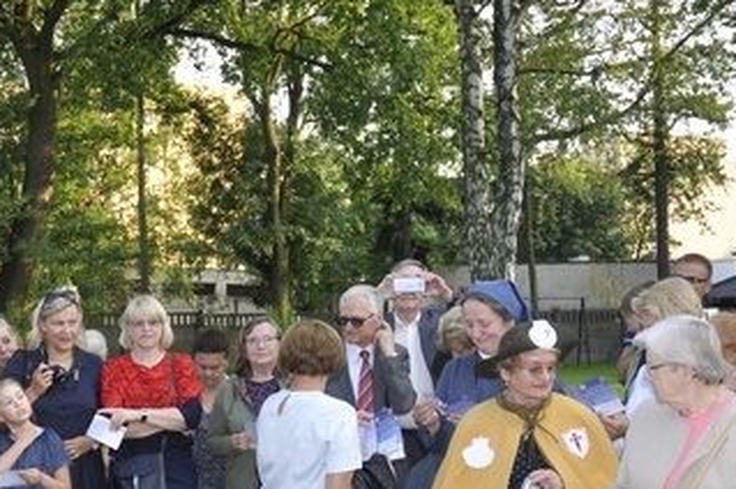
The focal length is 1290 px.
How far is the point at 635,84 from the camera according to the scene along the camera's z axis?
28.9 metres

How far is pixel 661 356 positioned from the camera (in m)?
4.54

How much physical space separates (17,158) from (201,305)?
439 inches

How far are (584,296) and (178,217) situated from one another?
66.9ft

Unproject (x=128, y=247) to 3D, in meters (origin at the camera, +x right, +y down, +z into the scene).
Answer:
(-5.77, 0.07, 30.80)

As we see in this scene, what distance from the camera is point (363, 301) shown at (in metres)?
7.27

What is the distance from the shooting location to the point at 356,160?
2611 cm

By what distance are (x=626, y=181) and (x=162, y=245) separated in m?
20.6

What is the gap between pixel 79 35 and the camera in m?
23.5

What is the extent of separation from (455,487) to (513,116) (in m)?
11.1

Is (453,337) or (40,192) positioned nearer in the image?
(453,337)

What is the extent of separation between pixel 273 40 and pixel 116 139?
8.00 meters

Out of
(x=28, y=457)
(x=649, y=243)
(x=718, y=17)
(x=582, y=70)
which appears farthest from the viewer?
(x=649, y=243)

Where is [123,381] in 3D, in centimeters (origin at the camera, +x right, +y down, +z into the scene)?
(-138, 77, 718)

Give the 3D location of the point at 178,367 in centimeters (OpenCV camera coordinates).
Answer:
(-109, 71, 739)

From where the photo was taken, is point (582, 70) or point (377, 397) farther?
point (582, 70)

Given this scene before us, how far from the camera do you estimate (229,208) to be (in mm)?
35357

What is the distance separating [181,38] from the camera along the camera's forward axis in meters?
26.1

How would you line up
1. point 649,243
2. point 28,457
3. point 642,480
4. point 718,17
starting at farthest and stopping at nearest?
point 649,243
point 718,17
point 28,457
point 642,480

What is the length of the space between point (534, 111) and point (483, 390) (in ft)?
74.9

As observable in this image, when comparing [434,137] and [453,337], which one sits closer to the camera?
[453,337]

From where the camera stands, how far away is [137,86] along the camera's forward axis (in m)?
24.6

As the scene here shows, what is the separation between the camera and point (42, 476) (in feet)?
22.2
